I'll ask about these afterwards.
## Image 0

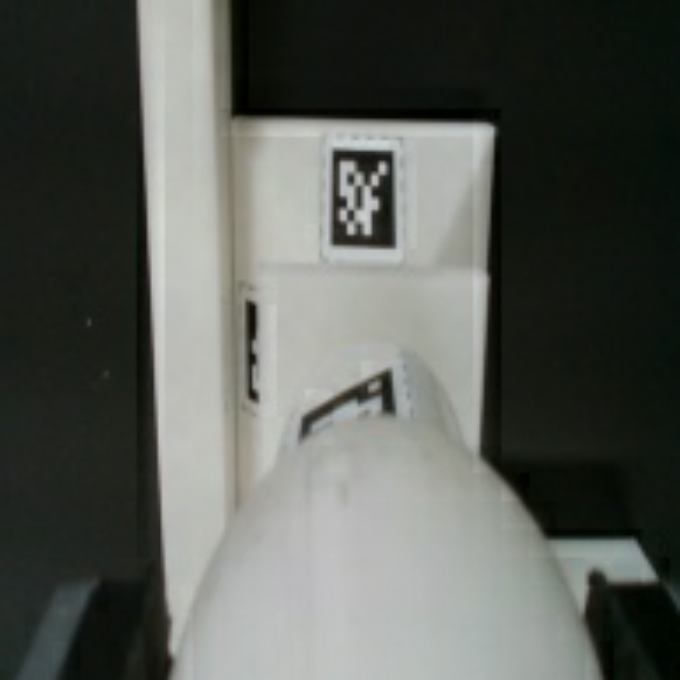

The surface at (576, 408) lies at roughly 0.204 meters from the camera.
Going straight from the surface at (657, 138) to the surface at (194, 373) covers 0.159 meters.
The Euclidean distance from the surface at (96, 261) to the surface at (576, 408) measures 0.175 meters.
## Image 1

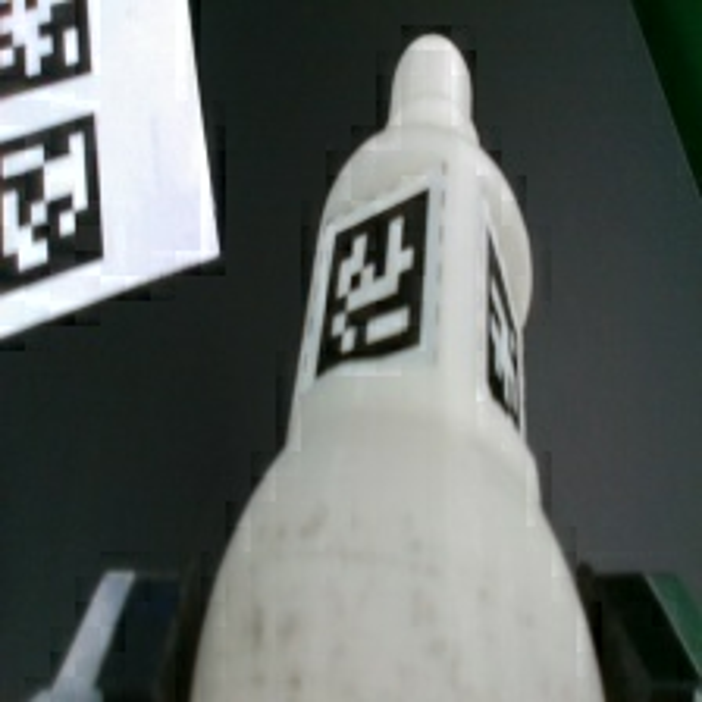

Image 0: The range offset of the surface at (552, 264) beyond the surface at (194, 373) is 0.026 meters.
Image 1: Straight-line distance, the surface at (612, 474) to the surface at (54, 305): 0.245 meters.
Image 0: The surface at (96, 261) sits 0.194 meters from the camera.
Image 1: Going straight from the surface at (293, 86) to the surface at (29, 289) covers 0.130 meters.
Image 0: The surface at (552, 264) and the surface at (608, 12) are 0.049 meters apart.
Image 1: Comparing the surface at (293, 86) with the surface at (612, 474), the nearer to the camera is the surface at (612, 474).
